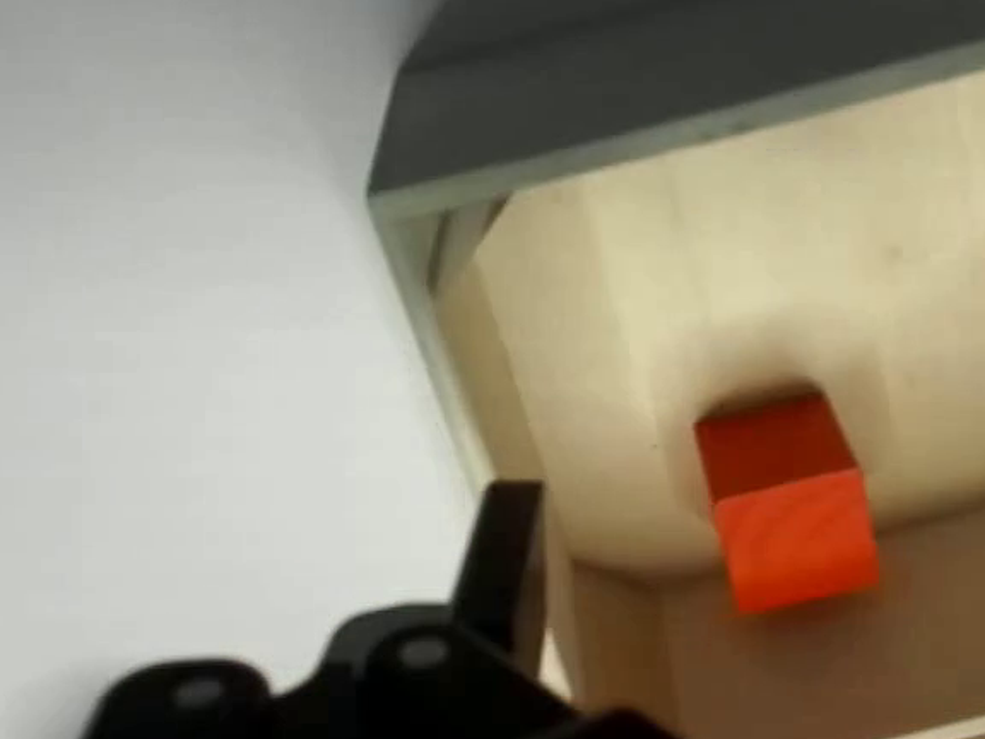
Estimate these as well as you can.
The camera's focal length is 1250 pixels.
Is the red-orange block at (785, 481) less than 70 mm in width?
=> Yes.
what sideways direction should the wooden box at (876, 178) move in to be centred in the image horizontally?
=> left
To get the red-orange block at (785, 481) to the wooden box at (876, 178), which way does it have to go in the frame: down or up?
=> up
